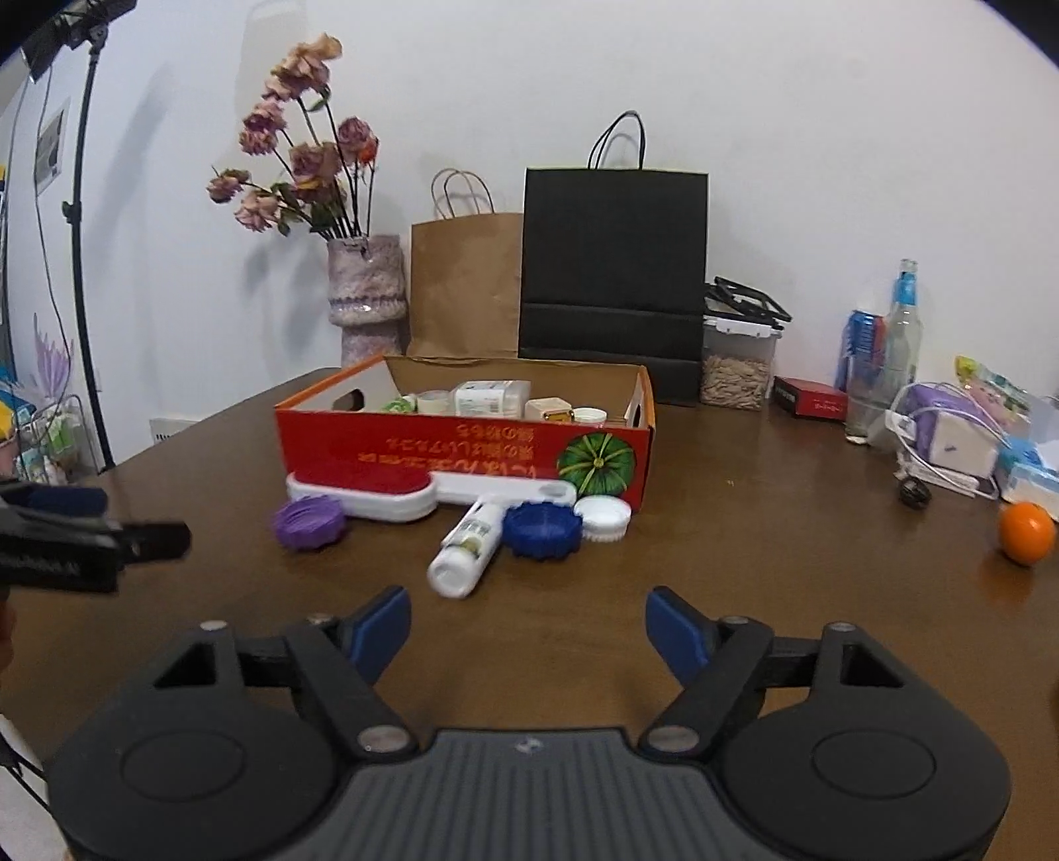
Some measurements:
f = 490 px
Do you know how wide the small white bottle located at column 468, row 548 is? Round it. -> 3 centimetres.
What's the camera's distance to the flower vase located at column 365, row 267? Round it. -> 69 centimetres.
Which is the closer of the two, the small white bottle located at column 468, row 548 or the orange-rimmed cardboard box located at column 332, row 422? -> The small white bottle.
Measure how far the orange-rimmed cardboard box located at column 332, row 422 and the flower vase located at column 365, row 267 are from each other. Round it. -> 42 centimetres.
